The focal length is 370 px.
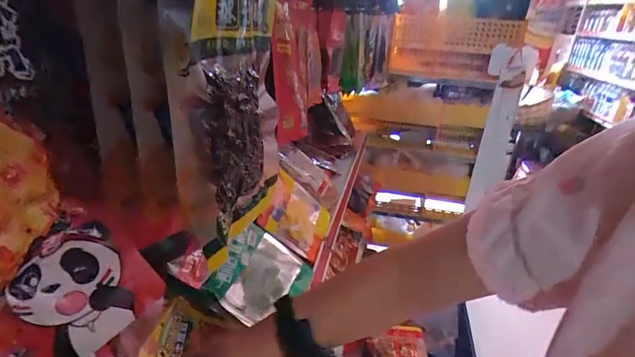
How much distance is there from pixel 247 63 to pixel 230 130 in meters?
0.067

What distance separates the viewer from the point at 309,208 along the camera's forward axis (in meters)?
0.821

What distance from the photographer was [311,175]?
917 mm

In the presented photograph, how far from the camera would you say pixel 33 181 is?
0.614 ft

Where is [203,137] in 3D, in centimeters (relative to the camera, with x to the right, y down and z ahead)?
(-8.2, -2.9, 26.3)

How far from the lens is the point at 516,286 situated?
266mm

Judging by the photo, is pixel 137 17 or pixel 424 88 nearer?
pixel 137 17

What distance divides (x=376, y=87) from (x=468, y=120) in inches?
19.43

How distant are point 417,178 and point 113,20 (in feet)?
5.235

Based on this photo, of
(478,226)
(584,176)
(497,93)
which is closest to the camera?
(584,176)

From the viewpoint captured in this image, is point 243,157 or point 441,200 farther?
point 441,200

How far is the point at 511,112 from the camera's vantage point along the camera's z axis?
155.1 centimetres

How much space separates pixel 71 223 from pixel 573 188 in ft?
0.984

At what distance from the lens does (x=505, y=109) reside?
154.0cm

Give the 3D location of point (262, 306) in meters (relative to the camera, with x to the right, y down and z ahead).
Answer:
(-0.089, 0.207, 0.590)

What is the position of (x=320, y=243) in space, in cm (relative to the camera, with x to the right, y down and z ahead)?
(0.7, 13.8, 77.6)

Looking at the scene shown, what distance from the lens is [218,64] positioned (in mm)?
261

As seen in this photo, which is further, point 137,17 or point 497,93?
point 497,93

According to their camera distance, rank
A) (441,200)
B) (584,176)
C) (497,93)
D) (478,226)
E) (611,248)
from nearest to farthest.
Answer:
1. (611,248)
2. (584,176)
3. (478,226)
4. (497,93)
5. (441,200)

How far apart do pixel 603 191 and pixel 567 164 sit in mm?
33

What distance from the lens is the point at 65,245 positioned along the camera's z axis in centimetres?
20.5

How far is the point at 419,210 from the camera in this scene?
182.6 cm

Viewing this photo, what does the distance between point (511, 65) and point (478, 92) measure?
211 millimetres
